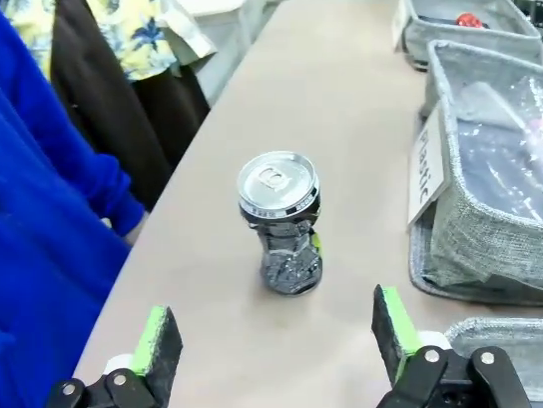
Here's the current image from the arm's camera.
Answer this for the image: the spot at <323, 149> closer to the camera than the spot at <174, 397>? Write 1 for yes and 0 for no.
0
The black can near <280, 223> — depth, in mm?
Around 239 mm.
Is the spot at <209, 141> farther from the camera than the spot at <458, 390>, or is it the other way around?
Farther: the spot at <209, 141>
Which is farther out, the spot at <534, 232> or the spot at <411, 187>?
The spot at <411, 187>, by depth.
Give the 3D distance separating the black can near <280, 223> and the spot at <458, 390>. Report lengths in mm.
About 167 mm apart.
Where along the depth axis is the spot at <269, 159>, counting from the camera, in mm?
Close to 253 mm.
